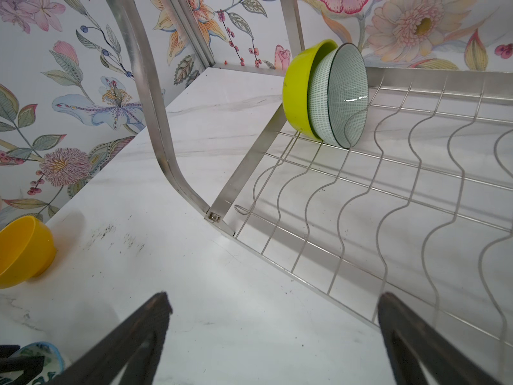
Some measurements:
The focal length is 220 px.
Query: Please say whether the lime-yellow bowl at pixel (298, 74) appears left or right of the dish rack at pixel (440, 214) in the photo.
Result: Left.
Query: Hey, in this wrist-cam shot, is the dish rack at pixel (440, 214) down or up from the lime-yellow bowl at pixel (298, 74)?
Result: Down.
